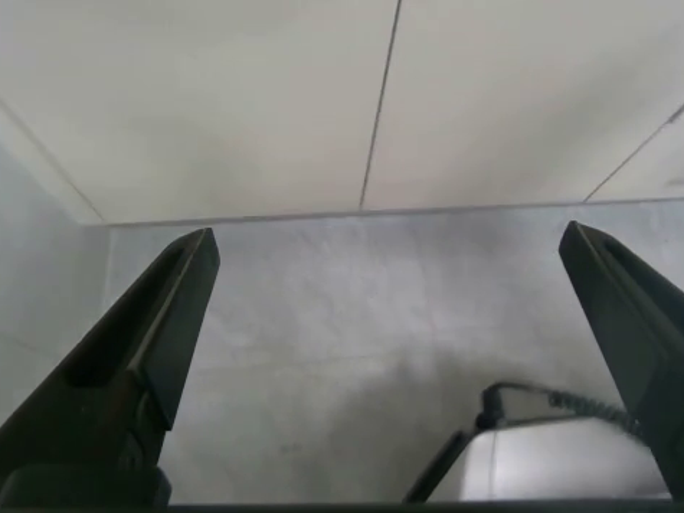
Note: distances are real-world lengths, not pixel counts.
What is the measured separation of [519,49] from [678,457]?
1.532ft

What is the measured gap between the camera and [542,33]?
0.448 meters

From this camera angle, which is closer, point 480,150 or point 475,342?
point 480,150

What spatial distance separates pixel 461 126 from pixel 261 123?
0.238 metres

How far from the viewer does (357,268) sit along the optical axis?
0.833m

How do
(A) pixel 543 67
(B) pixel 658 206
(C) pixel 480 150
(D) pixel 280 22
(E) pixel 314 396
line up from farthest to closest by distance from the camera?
1. (B) pixel 658 206
2. (E) pixel 314 396
3. (C) pixel 480 150
4. (A) pixel 543 67
5. (D) pixel 280 22

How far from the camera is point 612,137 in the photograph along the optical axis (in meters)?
0.630

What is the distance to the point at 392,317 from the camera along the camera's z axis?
807mm

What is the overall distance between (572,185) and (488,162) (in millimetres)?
188

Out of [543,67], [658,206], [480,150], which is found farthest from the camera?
[658,206]

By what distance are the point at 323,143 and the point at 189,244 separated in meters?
0.460

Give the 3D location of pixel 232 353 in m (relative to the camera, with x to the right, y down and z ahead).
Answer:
(-0.177, 0.157, 0.764)

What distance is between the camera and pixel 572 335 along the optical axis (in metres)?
0.808

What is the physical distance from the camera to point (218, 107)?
1.609 ft

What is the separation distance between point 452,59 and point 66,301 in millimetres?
581

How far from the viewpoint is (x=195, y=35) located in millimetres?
409

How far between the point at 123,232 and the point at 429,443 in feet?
2.016

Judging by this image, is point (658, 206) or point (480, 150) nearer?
point (480, 150)

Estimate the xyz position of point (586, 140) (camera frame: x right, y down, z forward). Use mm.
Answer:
(333, -158, 629)

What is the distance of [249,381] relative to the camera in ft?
2.465

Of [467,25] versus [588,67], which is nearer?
[467,25]

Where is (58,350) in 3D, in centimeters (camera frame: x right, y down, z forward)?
(-37.7, 12.5, 63.0)

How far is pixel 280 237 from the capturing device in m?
0.841
